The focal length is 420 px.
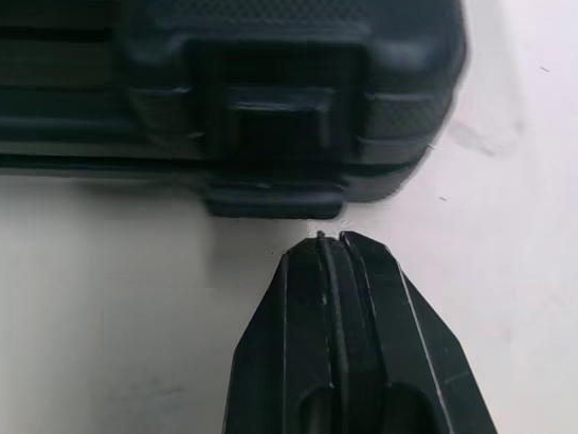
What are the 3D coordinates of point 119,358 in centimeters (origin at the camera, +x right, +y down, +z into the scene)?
(-4.2, 3.5, 10.4)

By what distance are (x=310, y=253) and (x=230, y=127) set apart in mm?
27

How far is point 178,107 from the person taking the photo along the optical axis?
0.225 ft

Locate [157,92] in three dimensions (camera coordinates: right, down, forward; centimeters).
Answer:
(-2.1, -1.9, 6.5)

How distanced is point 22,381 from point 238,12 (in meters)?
0.101

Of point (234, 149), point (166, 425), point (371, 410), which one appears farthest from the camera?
point (166, 425)

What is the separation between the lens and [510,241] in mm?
103

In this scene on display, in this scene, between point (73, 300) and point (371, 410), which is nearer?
point (371, 410)

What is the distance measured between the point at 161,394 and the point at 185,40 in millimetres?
81

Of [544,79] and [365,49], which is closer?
[365,49]

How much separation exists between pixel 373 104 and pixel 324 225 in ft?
0.148

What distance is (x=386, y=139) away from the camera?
0.238ft

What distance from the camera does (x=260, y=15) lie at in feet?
0.200

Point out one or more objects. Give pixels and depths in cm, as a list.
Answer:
- latch (276, 151): 7.8 cm

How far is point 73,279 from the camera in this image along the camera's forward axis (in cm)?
10.9

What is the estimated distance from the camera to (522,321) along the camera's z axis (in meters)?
0.099

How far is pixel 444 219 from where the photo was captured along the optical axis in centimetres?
10.5

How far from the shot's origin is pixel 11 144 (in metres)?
0.086
